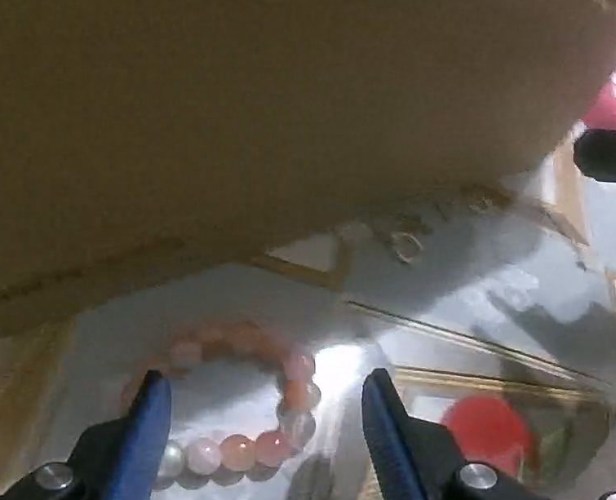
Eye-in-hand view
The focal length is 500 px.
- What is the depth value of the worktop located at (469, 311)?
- 7.2 inches.
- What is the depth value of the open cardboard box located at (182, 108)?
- 3.8 inches.
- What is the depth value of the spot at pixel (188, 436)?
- 5.0 inches.
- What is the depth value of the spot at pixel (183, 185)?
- 4.6 inches.
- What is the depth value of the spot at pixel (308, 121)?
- 4.8 inches.
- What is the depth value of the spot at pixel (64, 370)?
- 5.0 inches.
